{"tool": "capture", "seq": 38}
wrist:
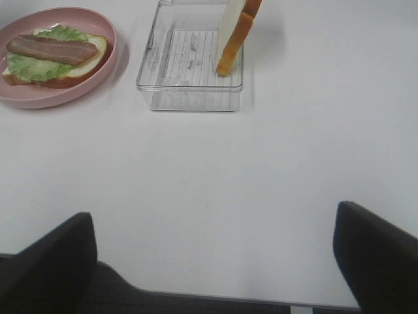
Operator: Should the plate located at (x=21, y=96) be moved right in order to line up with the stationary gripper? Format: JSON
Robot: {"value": true}
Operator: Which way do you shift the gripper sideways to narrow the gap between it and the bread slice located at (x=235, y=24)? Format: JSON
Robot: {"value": "right"}
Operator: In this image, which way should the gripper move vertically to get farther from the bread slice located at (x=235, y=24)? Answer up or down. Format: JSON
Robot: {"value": "down"}
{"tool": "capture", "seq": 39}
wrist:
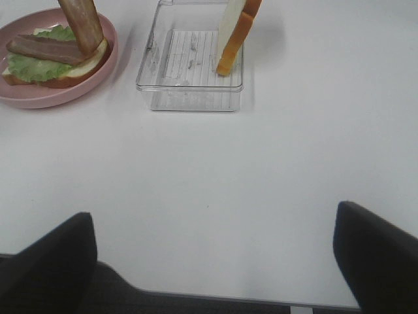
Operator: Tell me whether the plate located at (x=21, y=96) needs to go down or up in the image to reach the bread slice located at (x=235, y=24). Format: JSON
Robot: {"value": "up"}
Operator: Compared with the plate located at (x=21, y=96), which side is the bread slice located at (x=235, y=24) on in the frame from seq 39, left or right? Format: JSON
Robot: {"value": "right"}
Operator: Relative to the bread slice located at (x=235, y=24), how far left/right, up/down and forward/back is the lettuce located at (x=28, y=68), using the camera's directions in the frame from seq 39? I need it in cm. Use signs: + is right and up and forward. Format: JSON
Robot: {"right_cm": -27.6, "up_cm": -4.0, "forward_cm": 5.5}
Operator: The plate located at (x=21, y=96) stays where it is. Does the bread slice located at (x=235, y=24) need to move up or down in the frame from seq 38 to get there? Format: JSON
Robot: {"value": "down"}
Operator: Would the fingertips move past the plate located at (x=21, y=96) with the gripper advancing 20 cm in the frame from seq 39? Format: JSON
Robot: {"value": false}
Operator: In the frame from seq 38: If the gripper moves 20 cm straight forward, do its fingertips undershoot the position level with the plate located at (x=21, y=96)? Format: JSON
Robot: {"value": true}
